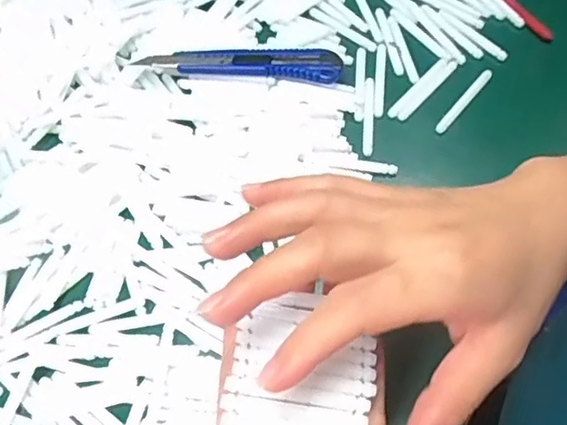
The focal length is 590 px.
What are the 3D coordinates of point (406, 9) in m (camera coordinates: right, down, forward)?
(0.089, -0.147, 0.426)

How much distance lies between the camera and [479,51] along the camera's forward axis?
0.408m

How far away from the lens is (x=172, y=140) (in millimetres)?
391

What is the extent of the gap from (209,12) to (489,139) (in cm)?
22.2

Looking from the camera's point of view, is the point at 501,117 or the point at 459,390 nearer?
the point at 459,390

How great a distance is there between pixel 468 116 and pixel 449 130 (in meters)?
0.017

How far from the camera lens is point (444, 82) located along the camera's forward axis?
400 millimetres

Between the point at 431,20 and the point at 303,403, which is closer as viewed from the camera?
the point at 303,403

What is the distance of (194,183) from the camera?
375 mm

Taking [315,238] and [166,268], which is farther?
[166,268]

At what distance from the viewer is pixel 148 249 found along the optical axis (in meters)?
0.356

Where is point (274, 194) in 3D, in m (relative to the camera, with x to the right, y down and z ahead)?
(-0.004, -0.008, 0.252)

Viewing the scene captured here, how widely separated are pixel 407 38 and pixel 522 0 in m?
0.090

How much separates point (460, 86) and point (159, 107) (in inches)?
8.04

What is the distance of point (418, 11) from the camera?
0.423 m

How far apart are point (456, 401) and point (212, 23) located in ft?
1.050

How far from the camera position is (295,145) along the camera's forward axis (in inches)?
15.01

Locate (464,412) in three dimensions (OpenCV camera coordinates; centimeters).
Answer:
(7.0, 7.7, 22.8)

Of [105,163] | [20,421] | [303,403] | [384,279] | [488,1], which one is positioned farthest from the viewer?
[488,1]

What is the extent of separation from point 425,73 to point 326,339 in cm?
25.3

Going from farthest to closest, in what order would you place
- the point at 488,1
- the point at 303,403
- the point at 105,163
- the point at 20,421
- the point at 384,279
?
1. the point at 488,1
2. the point at 105,163
3. the point at 20,421
4. the point at 303,403
5. the point at 384,279

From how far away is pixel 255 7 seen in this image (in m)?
0.438

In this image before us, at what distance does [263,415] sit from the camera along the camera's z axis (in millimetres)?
231
